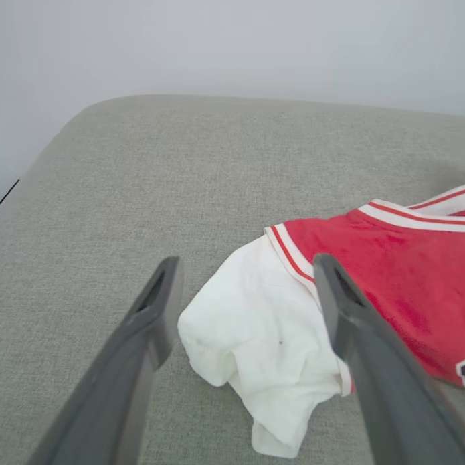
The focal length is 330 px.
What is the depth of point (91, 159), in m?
0.347
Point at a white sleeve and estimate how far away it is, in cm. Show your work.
Location: (250, 322)
Opposite edges: (211, 278), (312, 410)
Span in the image = √((312 − 211)² + (410 − 278)²) = 166 px
Actual span ≈ 9.4 cm
Distance = focal length × actual span / span in the image = 330 × 9.4 / 166 = 18.7 cm
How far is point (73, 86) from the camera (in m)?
0.584
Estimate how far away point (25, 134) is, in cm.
66.7
